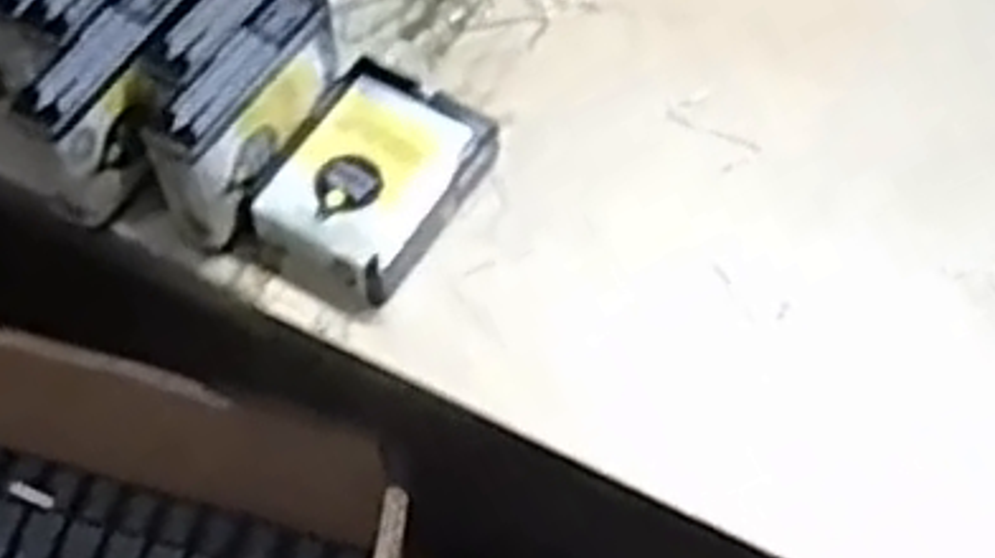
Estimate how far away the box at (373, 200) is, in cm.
48.1
